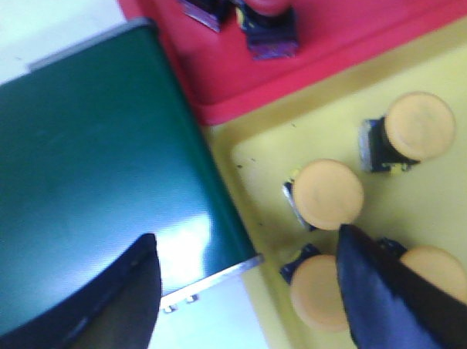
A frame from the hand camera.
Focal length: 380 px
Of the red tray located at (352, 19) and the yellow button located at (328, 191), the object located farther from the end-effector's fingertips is the red tray.
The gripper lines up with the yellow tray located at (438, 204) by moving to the right.
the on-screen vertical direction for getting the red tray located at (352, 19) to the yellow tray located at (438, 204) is down
